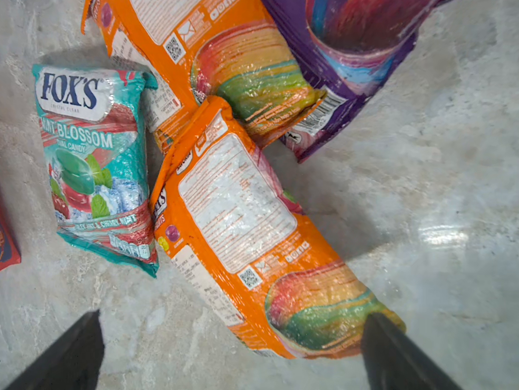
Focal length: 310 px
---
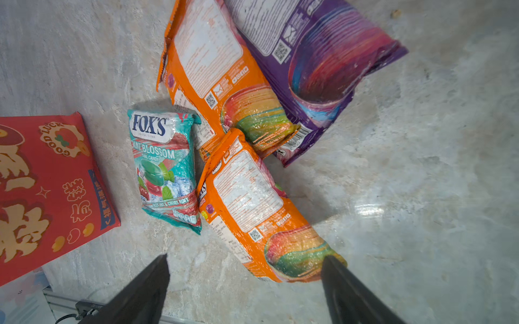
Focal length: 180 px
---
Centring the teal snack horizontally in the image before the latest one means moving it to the right.
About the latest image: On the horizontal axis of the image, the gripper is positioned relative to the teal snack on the right.
